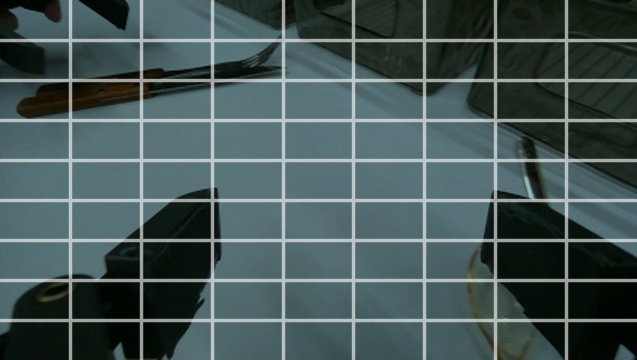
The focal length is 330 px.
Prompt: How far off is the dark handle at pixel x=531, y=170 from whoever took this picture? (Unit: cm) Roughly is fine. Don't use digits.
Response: eighteen centimetres

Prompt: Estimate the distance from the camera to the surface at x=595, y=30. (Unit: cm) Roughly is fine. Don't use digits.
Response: fifteen centimetres

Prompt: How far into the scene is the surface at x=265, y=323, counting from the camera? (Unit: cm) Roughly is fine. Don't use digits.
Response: fourteen centimetres

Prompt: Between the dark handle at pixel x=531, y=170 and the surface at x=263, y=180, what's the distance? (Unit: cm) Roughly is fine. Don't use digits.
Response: fifteen centimetres

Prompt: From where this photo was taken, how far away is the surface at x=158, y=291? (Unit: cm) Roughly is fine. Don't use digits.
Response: six centimetres

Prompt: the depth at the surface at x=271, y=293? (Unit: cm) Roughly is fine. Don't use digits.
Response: fourteen centimetres

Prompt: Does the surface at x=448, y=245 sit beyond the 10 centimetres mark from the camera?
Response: yes

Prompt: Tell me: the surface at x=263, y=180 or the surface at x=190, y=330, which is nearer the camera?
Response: the surface at x=190, y=330

